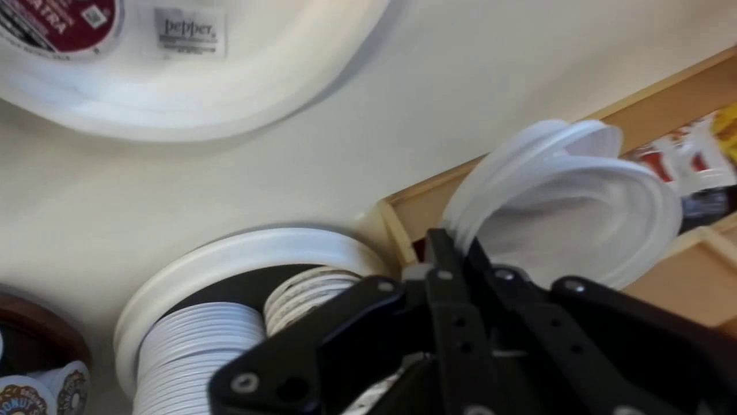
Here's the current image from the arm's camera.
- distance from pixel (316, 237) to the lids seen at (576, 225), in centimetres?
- It's about 17.7cm.
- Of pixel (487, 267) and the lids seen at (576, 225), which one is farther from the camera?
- Probably the lids seen at (576, 225).
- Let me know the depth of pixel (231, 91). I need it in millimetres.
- I'd estimate 227mm.
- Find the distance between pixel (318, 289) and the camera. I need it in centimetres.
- Around 30.6cm.
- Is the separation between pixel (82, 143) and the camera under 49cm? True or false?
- True.
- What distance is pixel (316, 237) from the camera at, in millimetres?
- Around 304mm.
